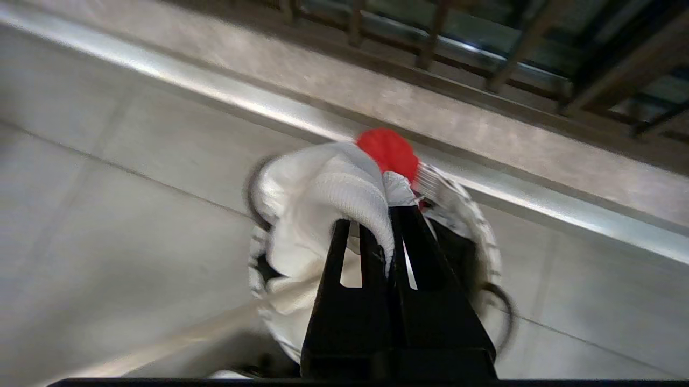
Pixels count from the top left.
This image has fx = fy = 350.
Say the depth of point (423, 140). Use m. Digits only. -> 0.657
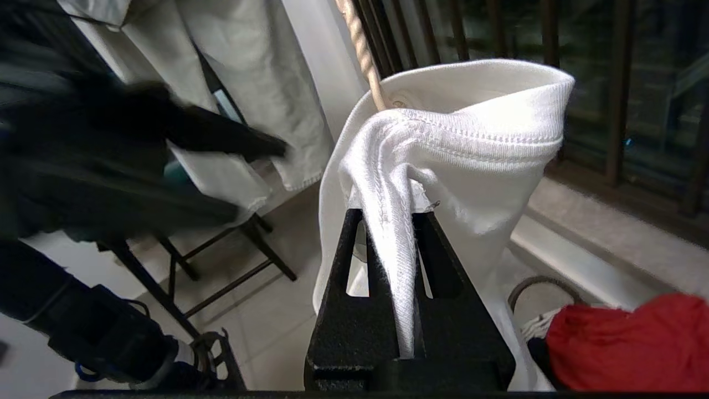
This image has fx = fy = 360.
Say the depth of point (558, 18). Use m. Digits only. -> 0.623
